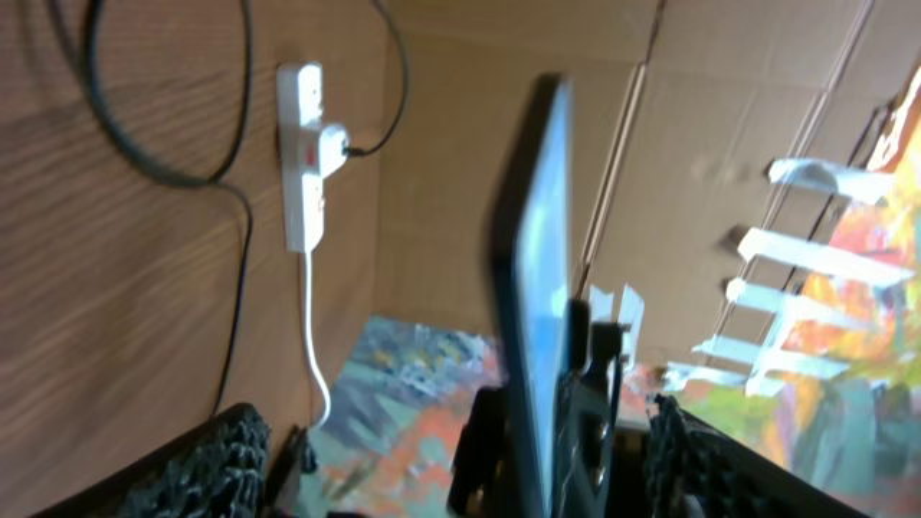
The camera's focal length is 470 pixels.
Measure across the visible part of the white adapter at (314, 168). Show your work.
Actual span ≈ 20.6 cm
Edge pixels: (308, 63), (319, 242)
Span in the image = √((319 − 308)² + (242 − 63)²) = 179 px
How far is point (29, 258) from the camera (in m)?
0.240
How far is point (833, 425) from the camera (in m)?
1.077
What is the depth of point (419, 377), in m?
1.153
